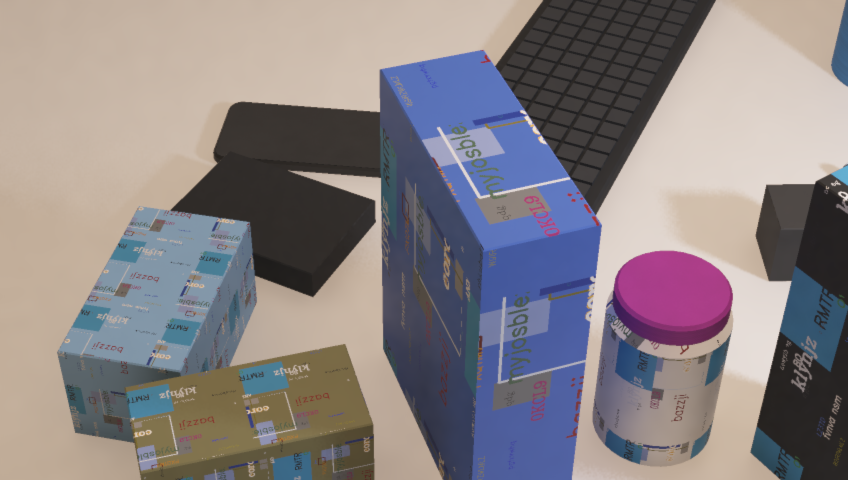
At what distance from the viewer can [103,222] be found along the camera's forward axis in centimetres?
101.9

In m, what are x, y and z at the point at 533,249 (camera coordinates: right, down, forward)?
(0.052, 0.004, 0.683)

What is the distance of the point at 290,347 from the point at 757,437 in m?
0.30

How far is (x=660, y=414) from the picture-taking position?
2.687 ft

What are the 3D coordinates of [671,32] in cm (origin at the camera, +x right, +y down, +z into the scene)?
(20.2, -16.9, 117.8)

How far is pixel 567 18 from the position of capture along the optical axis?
3.912 feet

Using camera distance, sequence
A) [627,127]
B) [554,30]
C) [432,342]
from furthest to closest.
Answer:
[554,30] → [627,127] → [432,342]

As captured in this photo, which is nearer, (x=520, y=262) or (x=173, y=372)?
(x=520, y=262)

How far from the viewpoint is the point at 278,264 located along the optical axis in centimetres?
95.8

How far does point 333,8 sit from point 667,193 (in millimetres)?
353

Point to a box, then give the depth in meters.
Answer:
(284, 219), 0.990 meters

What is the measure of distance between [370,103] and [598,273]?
25.2 cm

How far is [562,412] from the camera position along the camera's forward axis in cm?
77.1

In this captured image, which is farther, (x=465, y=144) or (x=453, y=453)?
(x=453, y=453)

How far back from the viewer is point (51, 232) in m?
1.01

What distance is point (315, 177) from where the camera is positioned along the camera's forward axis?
3.475 feet

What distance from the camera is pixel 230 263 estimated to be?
2.899 ft

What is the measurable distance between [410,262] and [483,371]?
10.5cm
